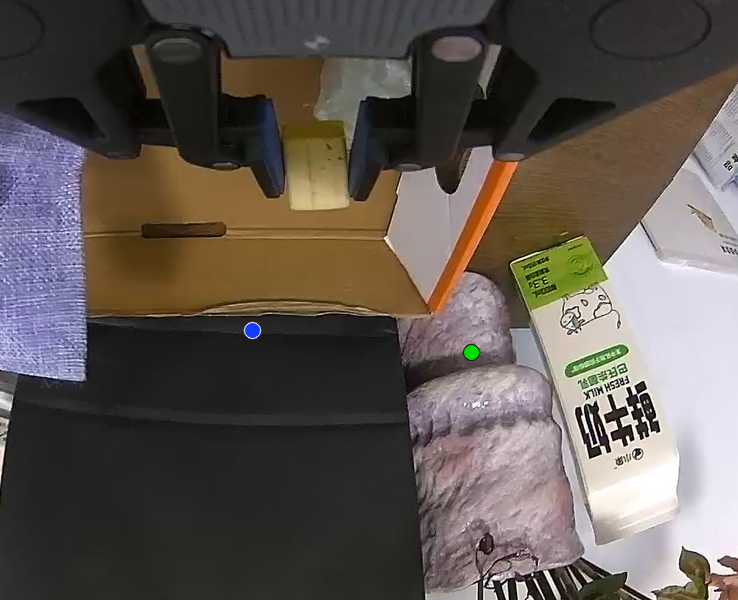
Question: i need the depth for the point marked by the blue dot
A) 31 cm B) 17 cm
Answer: A)

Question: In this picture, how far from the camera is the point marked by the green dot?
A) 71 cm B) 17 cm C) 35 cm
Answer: C)

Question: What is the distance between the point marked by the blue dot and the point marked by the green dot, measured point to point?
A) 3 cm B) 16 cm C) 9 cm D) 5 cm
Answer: B)

